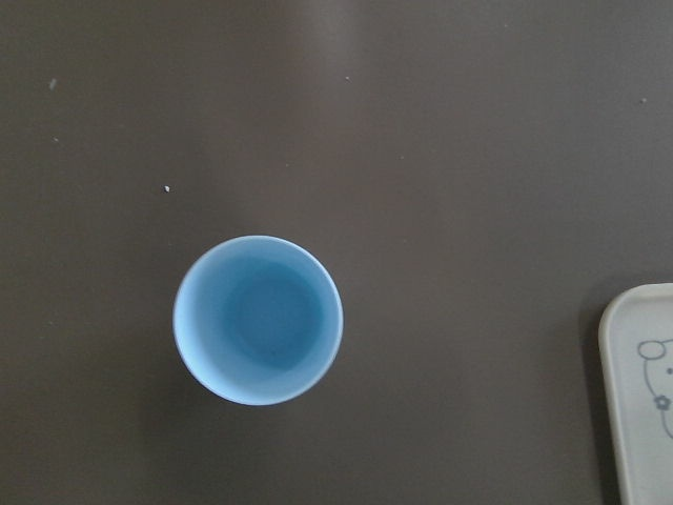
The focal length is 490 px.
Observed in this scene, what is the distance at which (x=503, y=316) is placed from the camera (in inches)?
12.41

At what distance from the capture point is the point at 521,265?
1.048ft

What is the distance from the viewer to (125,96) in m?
0.320

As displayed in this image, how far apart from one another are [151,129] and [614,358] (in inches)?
13.13

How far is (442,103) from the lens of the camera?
329 millimetres

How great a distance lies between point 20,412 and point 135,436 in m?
0.072

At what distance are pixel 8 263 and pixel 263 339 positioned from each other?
0.167 meters

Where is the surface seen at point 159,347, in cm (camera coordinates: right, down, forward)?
(-11.0, 5.7, 30.4)

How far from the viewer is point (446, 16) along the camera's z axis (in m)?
0.336

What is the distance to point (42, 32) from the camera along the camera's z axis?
1.057ft

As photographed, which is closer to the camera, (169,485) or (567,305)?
(169,485)

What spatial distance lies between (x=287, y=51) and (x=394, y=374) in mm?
224

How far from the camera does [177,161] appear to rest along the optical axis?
317 mm

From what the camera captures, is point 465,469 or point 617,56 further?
point 617,56

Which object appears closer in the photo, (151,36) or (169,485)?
(169,485)

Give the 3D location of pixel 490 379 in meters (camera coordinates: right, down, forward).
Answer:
(0.097, 0.079, 0.310)

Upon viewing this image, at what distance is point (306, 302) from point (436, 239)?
94 mm

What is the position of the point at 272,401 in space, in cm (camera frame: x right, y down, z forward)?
(-2.9, 6.6, 22.1)

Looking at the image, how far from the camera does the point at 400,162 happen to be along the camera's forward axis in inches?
12.71

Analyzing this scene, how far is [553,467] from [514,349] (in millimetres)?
76

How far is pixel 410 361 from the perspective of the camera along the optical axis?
0.309 m
